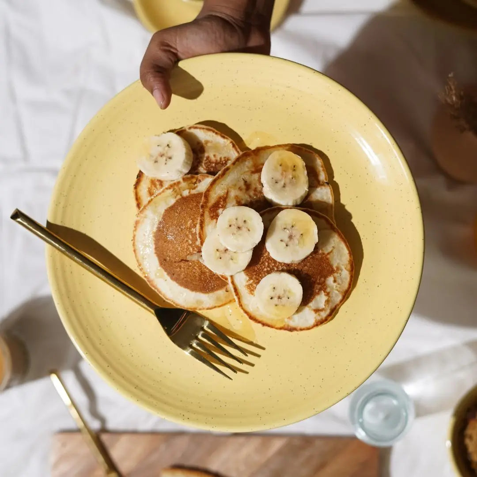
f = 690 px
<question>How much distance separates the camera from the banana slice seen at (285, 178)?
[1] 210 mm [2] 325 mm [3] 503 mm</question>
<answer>[3]</answer>
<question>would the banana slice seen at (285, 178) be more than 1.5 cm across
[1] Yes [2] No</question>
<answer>[1]</answer>
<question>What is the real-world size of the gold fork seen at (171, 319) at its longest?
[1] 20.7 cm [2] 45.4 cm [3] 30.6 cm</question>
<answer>[1]</answer>
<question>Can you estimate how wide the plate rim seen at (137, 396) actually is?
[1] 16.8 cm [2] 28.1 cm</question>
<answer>[2]</answer>
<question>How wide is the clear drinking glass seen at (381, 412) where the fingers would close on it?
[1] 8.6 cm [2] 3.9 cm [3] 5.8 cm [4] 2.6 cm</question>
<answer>[3]</answer>
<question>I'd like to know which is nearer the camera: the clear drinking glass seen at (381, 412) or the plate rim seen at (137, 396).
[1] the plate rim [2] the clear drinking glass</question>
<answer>[1]</answer>
